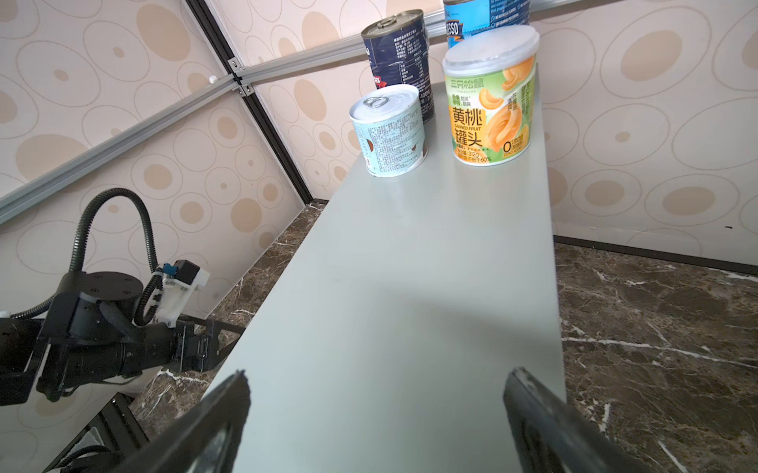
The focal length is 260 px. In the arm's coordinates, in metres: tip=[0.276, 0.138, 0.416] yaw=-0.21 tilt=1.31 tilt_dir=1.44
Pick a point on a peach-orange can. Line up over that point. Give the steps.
Peach-orange can: at (488, 64)
Going straight down, the gripper lands at: (408, 429)
Offset right in the picture ≈ 0.097 m
Offset up in the picture ≈ 0.191 m
Picture right, in the arm's axes = (cos(yaw), sin(yaw)) = (cos(-0.21), sin(-0.21)) = (0.978, -0.208)
Picture up, in the arm's axes = (-sin(yaw), cos(yaw)) = (0.208, 0.978)
Move = offset right × picture right + offset up × picture up = 0.097 × (0.978, -0.208) + 0.191 × (0.208, 0.978) = (0.135, 0.167) m
Target = tip + move = (0.276, 0.138) + (0.135, 0.167) = (0.411, 0.305) m
Distance to move = √(0.135² + 0.167²) = 0.215 m
Lined up already (within 0.02 m)? 0.215 ≥ 0.02, so no
